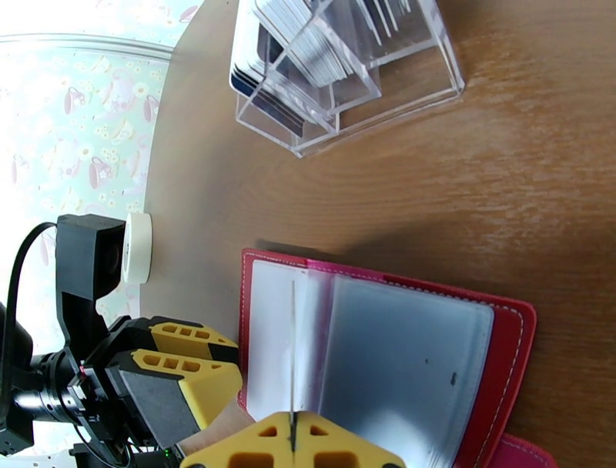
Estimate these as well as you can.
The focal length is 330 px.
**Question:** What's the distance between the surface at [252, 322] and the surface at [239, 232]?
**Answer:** Approximately 6.5 cm.

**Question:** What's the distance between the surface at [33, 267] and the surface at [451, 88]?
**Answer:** Approximately 70.8 cm.

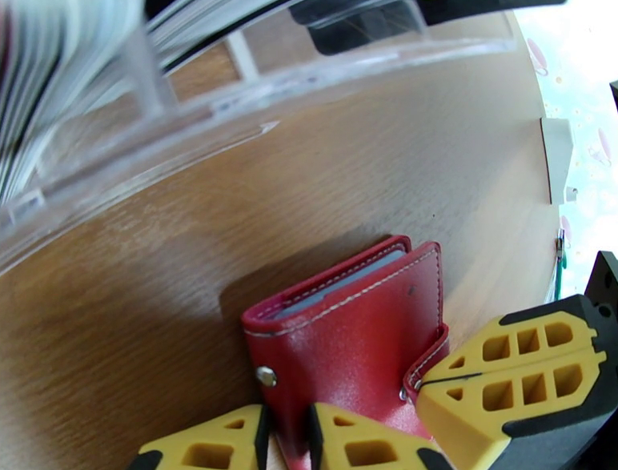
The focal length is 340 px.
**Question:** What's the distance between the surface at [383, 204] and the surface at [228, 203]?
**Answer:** Approximately 5.9 cm.

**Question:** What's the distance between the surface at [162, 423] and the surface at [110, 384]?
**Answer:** Approximately 1.8 cm.

